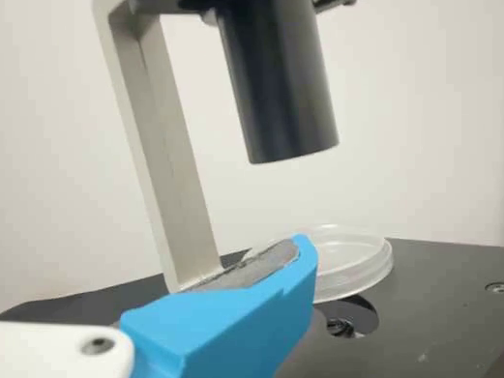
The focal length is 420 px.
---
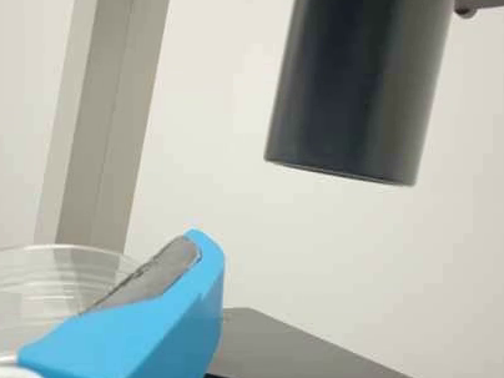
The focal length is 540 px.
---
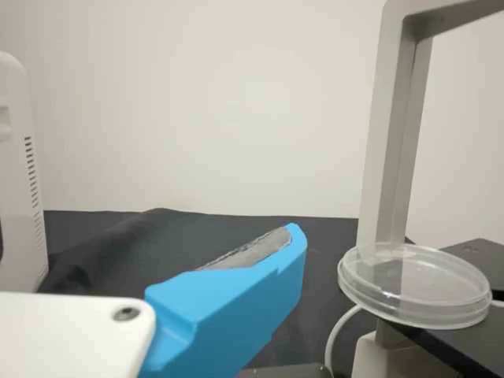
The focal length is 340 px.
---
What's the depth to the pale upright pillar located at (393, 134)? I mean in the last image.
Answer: around 30.1 cm
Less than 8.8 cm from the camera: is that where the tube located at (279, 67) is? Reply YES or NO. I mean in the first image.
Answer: NO
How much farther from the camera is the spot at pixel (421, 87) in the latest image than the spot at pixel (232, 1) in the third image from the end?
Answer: 11.3 cm
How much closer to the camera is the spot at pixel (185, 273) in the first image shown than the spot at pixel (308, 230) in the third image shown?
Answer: 53.2 cm
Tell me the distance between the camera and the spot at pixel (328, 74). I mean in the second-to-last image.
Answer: around 13.7 cm
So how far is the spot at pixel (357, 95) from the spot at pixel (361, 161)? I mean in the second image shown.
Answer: around 1.6 cm
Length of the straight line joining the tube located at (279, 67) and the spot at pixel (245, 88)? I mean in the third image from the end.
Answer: around 1.8 cm
